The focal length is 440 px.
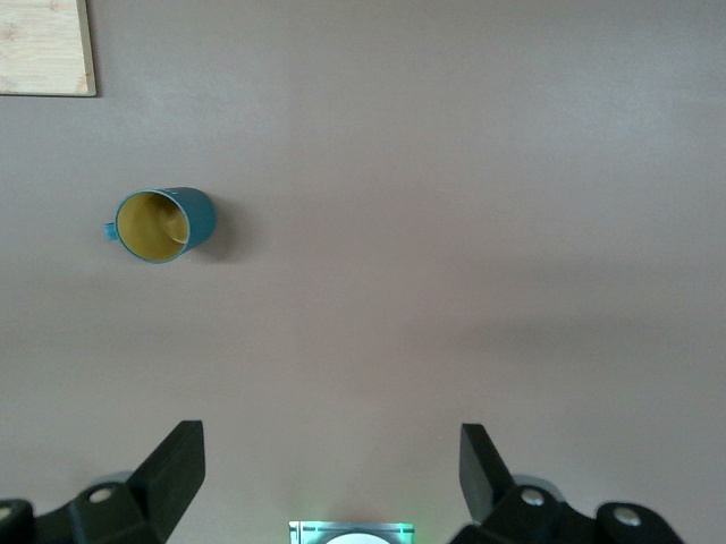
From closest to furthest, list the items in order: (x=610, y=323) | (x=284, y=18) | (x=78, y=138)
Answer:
1. (x=284, y=18)
2. (x=78, y=138)
3. (x=610, y=323)

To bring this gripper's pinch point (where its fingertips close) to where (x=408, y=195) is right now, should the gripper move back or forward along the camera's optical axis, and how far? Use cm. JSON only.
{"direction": "forward", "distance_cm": 39.8}

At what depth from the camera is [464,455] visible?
0.463 feet

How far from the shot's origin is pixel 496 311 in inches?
23.63

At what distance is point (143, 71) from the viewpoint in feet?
1.727

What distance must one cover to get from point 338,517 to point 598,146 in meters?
0.653

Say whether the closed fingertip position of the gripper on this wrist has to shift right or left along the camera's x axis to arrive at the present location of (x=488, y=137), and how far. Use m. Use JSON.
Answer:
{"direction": "right", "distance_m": 0.163}

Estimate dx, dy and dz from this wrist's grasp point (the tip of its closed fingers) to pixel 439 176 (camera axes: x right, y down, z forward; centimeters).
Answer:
(10.4, -18.3, 39.2)

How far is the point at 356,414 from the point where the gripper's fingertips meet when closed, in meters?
0.498

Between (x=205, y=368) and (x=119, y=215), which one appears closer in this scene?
(x=119, y=215)

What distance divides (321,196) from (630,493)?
64.9 centimetres

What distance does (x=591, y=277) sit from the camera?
23.13 inches

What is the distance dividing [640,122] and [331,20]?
39.7 cm

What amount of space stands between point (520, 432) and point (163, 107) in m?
0.659

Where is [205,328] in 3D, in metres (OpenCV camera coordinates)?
(-0.222, 0.076, 0.609)

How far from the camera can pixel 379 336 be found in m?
0.610

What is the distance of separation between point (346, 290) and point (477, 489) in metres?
0.473

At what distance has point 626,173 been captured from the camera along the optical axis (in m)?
0.554

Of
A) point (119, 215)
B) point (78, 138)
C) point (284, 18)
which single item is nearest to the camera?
point (119, 215)

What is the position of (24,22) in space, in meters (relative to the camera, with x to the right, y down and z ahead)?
(-0.390, -0.288, 0.499)

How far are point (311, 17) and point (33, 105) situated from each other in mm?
360

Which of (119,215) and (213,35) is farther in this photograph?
(213,35)

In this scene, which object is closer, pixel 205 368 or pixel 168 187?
pixel 168 187

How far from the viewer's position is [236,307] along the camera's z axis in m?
0.601

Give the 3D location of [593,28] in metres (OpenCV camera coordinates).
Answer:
(0.269, -0.290, 0.513)

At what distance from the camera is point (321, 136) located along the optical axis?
0.544m

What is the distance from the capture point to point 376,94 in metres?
0.532
